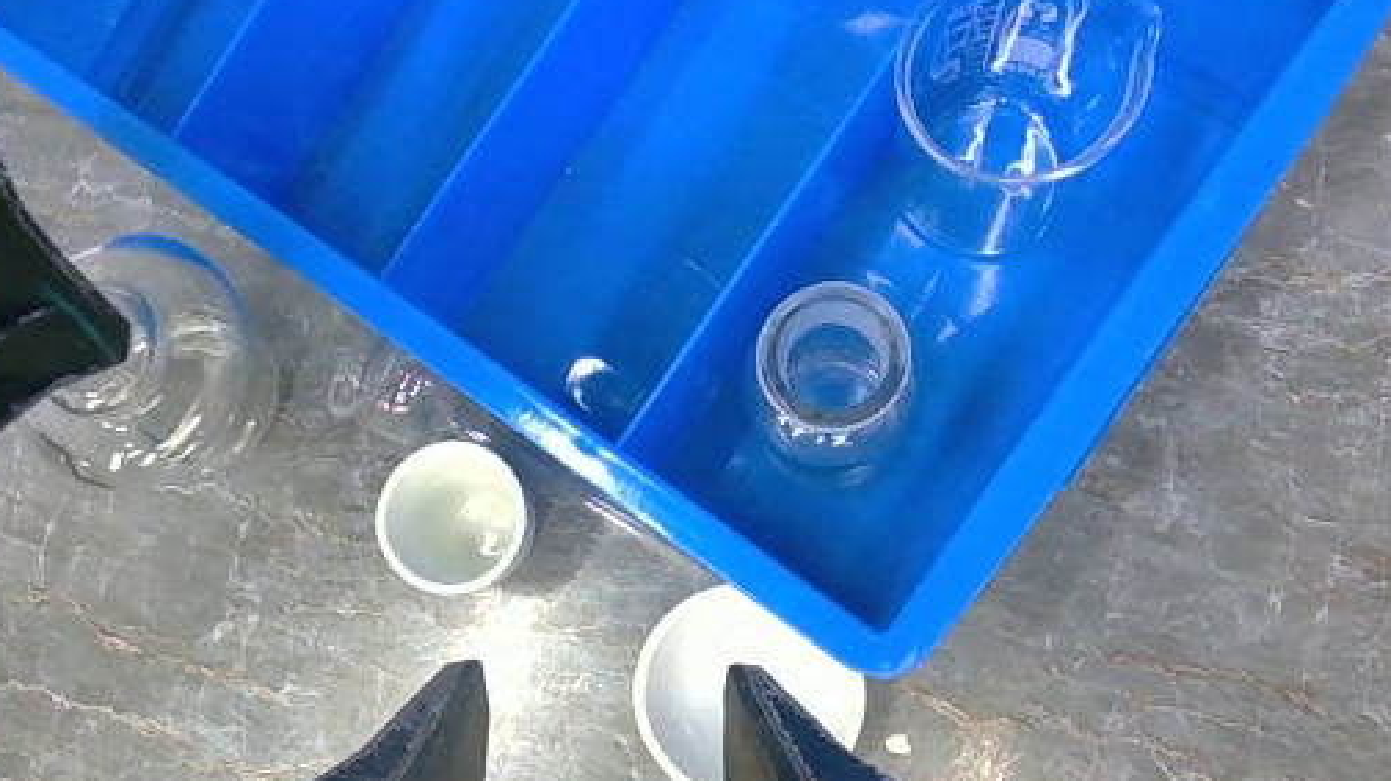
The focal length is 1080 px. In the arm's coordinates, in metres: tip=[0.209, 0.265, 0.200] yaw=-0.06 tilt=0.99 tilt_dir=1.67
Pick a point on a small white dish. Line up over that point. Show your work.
Small white dish: pixel (456, 520)
Spot straight below the gripper: (745, 667)
Offset right in the image ≈ -0.087 m
Offset up in the image ≈ 0.045 m
Image right, in the arm's axes = (cos(yaw), sin(yaw)) = (cos(-0.06), sin(-0.06)) = (0.998, -0.060)
Image up, in the arm's axes = (-sin(yaw), cos(yaw)) = (0.060, 0.998)
Move = offset right × image right + offset up × image up = -0.087 × (0.998, -0.060) + 0.045 × (0.060, 0.998) = (-0.084, 0.050) m
New position = tip + move = (0.209, 0.265) + (-0.084, 0.050) = (0.125, 0.315) m
Distance to move = √((-0.084)² + 0.050²) = 0.098 m
Lined up already (within 0.02 m)? 0.098 ≥ 0.02, so no
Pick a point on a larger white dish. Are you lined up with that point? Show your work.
Larger white dish: pixel (694, 702)
Spot straight below the gripper: (745, 667)
Offset right in the image ≈ -0.013 m
Offset up in the image ≈ -0.011 m
Image right, in the arm's axes = (cos(yaw), sin(yaw)) = (cos(-0.06), sin(-0.06)) = (0.998, -0.060)
Image up, in the arm's axes = (-sin(yaw), cos(yaw)) = (0.060, 0.998)
Move = offset right × image right + offset up × image up = -0.013 × (0.998, -0.060) + (-0.011) × (0.060, 0.998) = (-0.014, -0.010) m
New position = tip + move = (0.209, 0.265) + (-0.014, -0.010) = (0.195, 0.255) m
Distance to move = √((-0.014)² + (-0.010)²) = 0.017 m
Lined up (within 0.02 m)? 0.017 < 0.02, so yes
